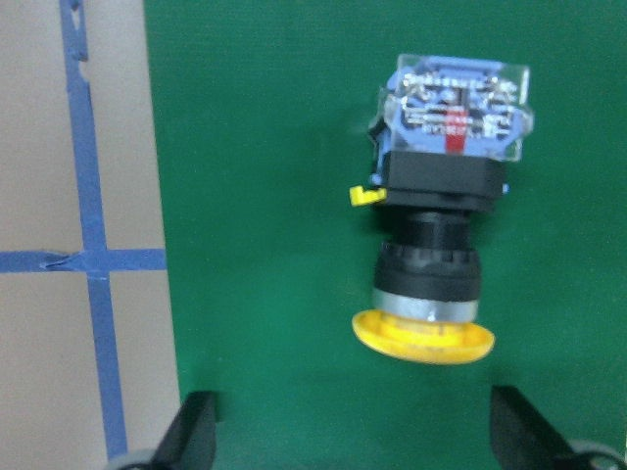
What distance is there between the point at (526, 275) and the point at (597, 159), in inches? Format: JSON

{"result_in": 1.7}

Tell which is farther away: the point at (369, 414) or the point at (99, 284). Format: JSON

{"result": "point at (99, 284)"}

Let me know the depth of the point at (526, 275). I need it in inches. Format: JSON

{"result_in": 5.7}

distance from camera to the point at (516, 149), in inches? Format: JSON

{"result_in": 5.2}

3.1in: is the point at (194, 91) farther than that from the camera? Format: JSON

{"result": true}

